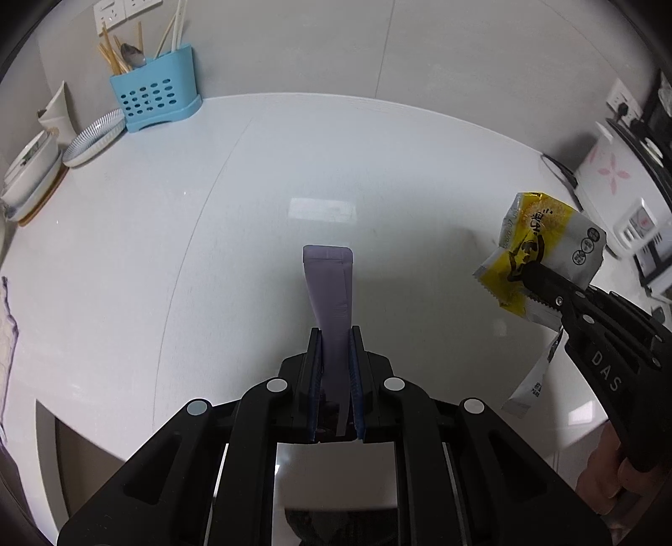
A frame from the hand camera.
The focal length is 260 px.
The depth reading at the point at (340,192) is 26 centimetres.
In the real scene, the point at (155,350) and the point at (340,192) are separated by 23 centimetres, point to point.
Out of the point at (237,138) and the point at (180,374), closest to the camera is the point at (180,374).
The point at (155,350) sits 17 centimetres from the camera.
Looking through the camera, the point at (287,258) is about 22 centimetres away.
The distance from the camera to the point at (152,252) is 21 centimetres.
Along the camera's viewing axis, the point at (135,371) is 16 centimetres out.
